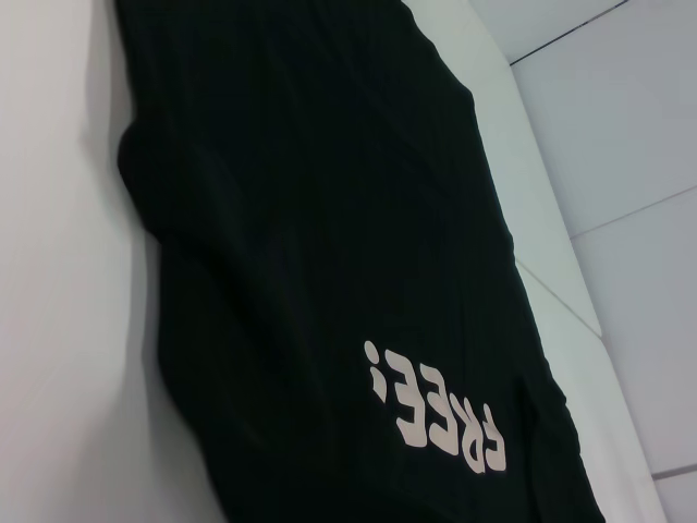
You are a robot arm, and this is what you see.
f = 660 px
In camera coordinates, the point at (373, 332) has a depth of 37.6cm.
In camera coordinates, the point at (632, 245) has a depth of 104.4cm.
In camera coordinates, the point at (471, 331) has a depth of 51.3cm.
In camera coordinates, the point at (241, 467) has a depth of 23.6cm.
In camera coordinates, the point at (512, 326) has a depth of 61.1cm.
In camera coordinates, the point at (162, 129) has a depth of 26.5cm.
